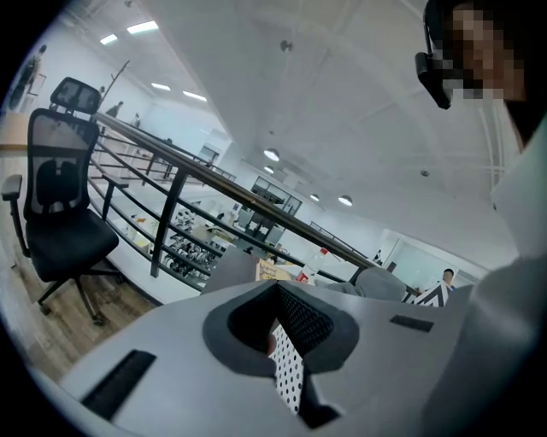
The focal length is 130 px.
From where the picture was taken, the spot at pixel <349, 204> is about 4.38 m away.
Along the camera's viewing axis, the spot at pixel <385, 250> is 4.14 m out.
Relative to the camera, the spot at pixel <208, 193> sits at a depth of 4.68 m.
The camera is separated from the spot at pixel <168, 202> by 0.62 m.
